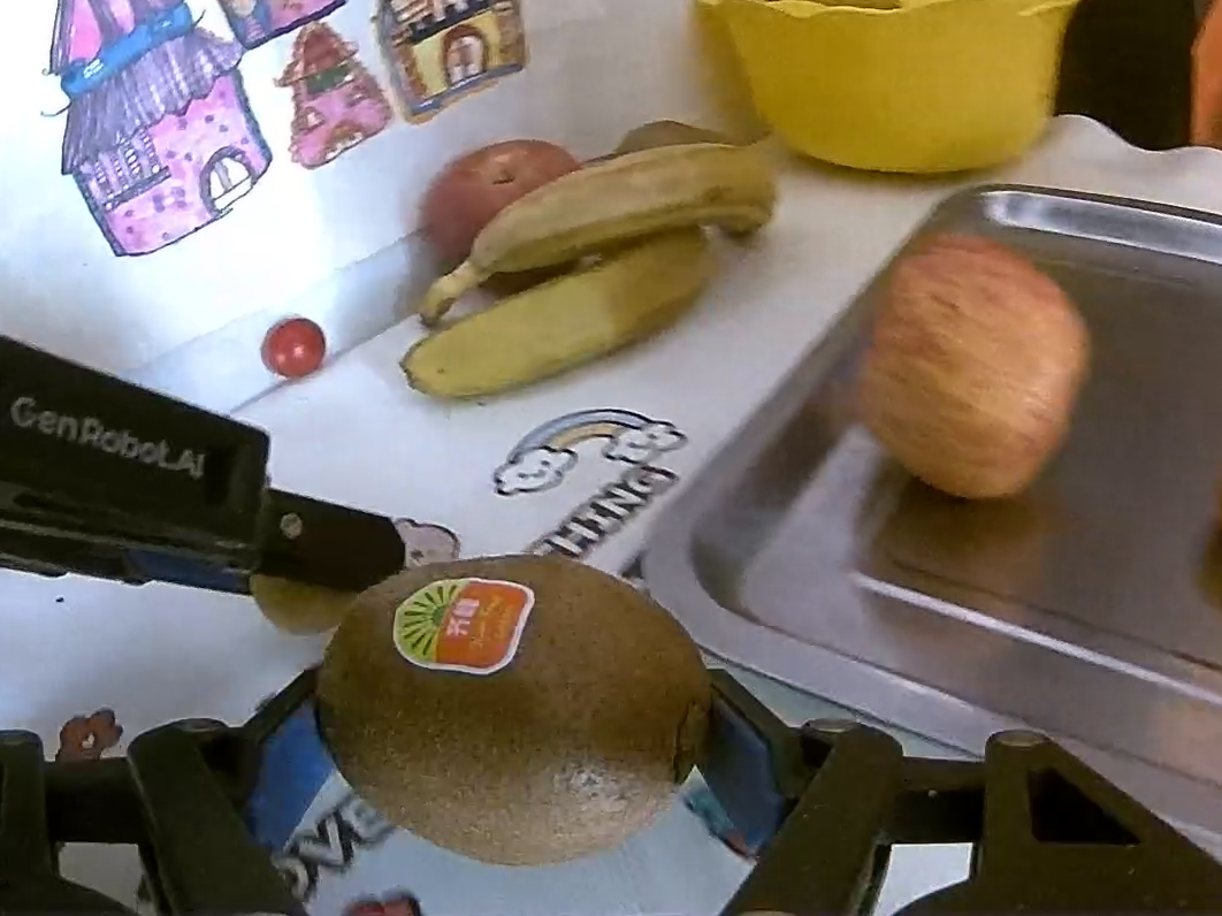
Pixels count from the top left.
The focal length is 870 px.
[request] Would the NumPy slice img[:, :img.shape[1] // 2] include the part of the steel tray at (1198,609)?
A) yes
B) no
[reply] B
[request] A laser rangefinder at the camera fires one pulse that strikes both the pale apple and the brown kiwi. Does the reflection off the pale apple come back earlier?
A) no
B) yes
[reply] A
[request] Sorting the image centre and the steel tray at (1198,609) by x descending, which comes first, the object or the centre?
A) the centre
B) the object
[reply] B
[request] In top-left-origin pixel coordinates, would checking whether the y of the pale apple is below the y of the brown kiwi numerically return true?
A) yes
B) no
[reply] A
[request] If you nudge a selection box from the brown kiwi to the pale apple on this image using arrow keys, do you press right or left?
A) left
B) right
[reply] B
[request] Dragging both straight at the camera, does the brown kiwi reach it before the pale apple?
A) yes
B) no
[reply] A
